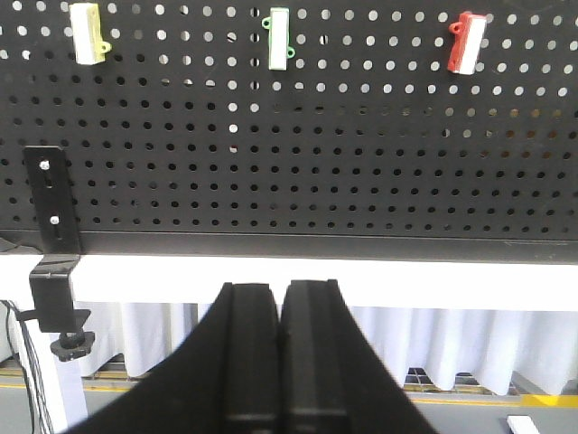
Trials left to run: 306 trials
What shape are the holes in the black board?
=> The holes in the black board are round.
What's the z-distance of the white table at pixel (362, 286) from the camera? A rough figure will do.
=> About 36 cm
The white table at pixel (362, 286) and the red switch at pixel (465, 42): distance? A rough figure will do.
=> About 19 cm
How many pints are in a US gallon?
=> Eight pints.
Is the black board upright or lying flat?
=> The black board is standing upright.
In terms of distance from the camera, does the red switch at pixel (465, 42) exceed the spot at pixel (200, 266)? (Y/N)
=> N
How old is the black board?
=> Can't tell from the photo.
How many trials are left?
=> There are 306 trials left to run.
